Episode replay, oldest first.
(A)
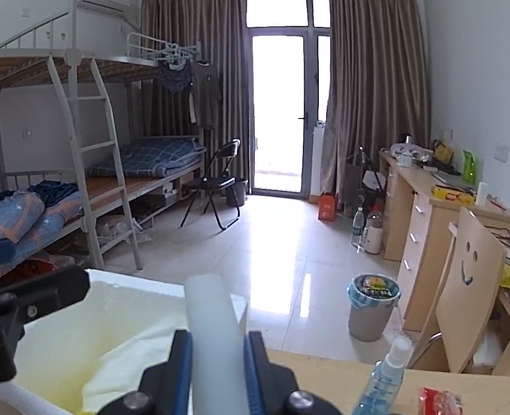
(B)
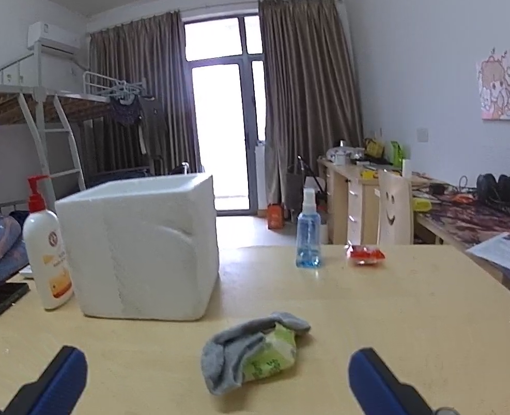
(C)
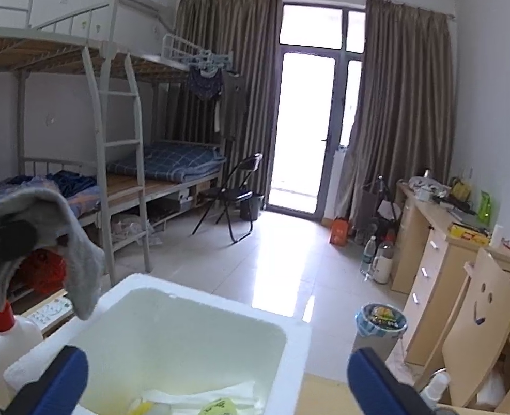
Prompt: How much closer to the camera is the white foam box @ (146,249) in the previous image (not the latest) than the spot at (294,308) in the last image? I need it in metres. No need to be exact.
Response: 1.6 m

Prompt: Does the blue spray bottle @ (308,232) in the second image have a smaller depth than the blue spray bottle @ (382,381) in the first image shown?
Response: No

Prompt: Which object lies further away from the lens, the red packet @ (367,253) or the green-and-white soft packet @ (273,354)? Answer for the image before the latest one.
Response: The red packet

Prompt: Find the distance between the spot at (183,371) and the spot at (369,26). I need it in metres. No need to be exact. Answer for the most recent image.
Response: 3.7 m

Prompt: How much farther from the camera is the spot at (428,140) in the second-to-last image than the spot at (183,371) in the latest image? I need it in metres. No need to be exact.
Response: 1.6 m

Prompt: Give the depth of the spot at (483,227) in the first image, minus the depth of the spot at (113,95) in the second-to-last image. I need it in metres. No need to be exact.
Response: -2.0 m

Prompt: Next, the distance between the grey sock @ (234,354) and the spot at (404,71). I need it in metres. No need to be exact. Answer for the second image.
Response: 2.5 m

